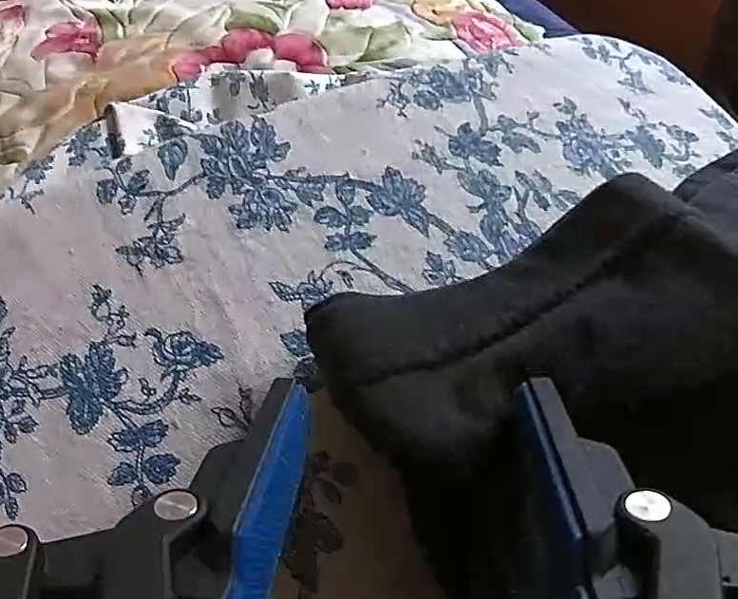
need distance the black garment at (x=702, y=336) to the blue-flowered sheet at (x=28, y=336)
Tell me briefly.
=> Estimated: 17.0 cm.
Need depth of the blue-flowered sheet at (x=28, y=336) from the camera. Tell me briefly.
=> The depth is 14.0 cm.
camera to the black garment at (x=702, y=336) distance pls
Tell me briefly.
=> It's roughly 12.0 cm from the lens.
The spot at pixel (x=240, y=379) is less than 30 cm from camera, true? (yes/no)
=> yes
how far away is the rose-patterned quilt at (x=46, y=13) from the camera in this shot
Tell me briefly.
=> Depth: 61.2 cm.
